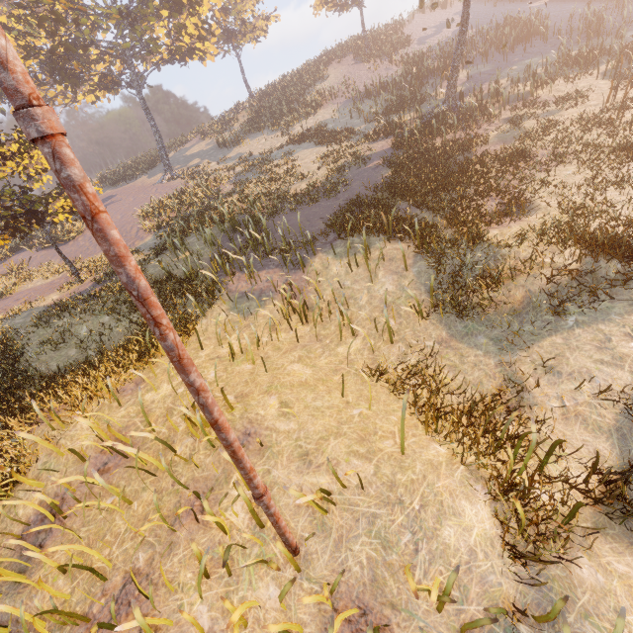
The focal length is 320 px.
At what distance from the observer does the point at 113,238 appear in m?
2.17

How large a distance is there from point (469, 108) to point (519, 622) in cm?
2233

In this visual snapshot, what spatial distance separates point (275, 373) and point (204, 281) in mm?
5712

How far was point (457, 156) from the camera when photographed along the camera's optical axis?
43.9 feet

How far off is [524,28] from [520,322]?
1172 inches

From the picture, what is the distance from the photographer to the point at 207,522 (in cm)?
502

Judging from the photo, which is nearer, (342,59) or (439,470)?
(439,470)

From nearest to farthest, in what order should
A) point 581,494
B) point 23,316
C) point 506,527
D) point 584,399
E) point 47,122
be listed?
point 47,122, point 506,527, point 581,494, point 584,399, point 23,316

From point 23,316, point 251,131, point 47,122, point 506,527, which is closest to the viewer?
point 47,122

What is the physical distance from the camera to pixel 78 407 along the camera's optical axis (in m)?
7.49

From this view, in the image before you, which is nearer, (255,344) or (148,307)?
(148,307)

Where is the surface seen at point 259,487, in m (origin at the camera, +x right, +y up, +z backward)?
(-0.67, -2.01, -3.72)

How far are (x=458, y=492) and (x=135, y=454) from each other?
573 centimetres

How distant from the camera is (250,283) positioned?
11117 millimetres

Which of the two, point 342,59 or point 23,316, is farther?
point 342,59

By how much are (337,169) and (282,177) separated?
4.14 meters

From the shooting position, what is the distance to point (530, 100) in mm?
16031

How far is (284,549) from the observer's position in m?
4.05

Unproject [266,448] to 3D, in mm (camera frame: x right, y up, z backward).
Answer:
(-913, -2413, -5785)

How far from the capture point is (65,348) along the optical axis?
11.4 m

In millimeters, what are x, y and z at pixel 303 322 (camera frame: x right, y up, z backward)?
(-404, -195, -9578)

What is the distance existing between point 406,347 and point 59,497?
26.4 feet

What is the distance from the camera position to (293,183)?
60.0 ft
